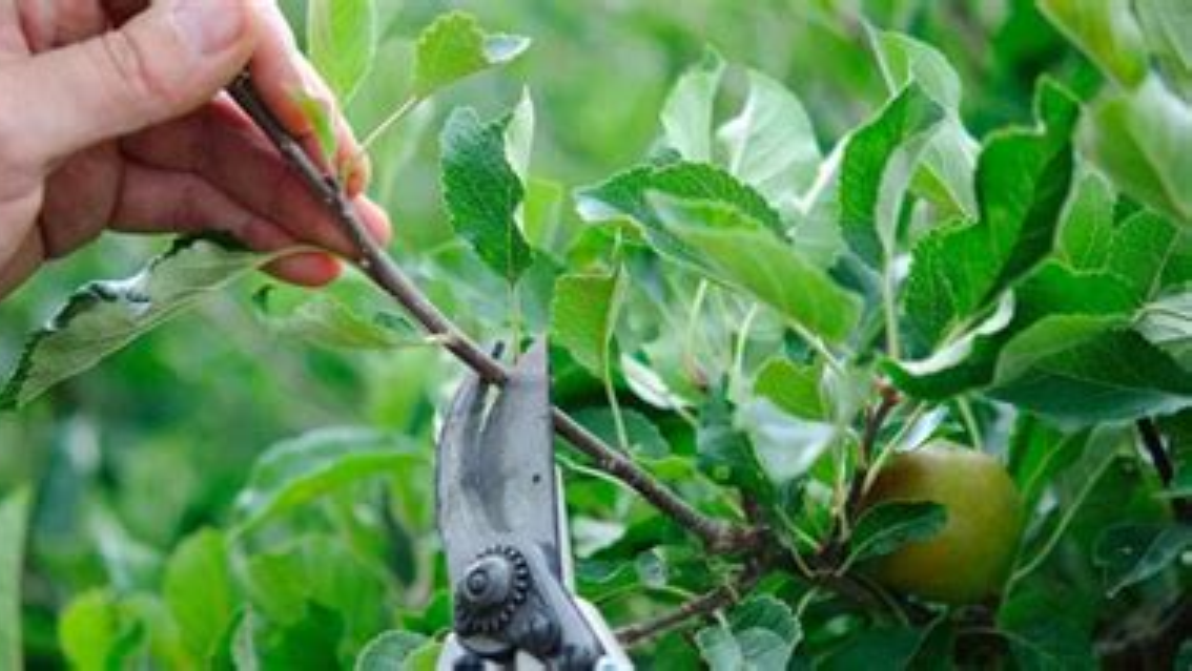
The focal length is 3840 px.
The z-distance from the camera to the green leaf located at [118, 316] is 91 cm.
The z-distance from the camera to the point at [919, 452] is 93 cm.
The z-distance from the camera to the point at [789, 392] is 85 cm.
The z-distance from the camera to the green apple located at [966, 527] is 94 cm.
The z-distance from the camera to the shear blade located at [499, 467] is 89 cm.
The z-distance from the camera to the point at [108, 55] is 92 cm.
